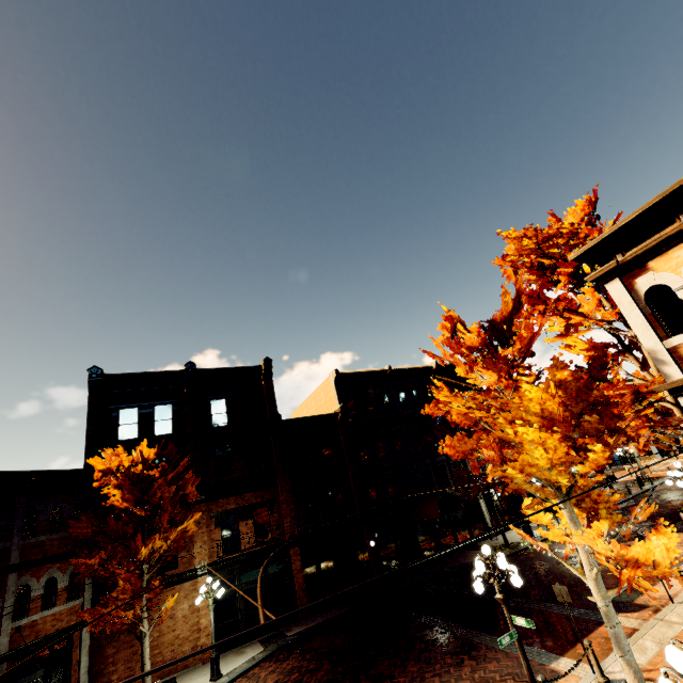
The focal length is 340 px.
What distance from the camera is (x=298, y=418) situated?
2331 centimetres

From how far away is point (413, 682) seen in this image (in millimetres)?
10844

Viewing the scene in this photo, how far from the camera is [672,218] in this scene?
7.10 metres

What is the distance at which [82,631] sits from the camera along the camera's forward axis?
1468cm

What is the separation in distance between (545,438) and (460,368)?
14.8 ft

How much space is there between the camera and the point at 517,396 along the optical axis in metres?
8.66

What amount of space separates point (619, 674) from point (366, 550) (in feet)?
49.1

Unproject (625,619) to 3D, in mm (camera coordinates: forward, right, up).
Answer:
(11266, 9382, -9171)

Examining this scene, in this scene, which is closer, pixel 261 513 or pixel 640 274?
pixel 640 274

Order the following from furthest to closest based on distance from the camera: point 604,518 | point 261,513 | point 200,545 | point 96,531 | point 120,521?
1. point 261,513
2. point 200,545
3. point 120,521
4. point 96,531
5. point 604,518

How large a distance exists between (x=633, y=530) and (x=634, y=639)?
13297 mm

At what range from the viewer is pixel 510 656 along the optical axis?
35.6ft

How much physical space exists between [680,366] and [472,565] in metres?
18.9

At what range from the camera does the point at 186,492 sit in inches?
634

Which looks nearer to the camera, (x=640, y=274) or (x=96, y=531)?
(x=640, y=274)

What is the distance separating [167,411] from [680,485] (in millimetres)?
25183

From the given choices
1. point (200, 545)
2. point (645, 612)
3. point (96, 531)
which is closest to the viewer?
point (645, 612)

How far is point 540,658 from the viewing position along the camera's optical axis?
10.4m

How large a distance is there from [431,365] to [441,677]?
2292 cm

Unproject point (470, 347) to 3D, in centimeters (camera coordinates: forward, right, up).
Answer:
(955, 359, -16)

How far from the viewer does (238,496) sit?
2027 centimetres

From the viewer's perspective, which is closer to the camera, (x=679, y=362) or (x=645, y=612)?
(x=679, y=362)

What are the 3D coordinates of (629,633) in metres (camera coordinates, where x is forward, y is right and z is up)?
(10.50, 8.84, -8.97)
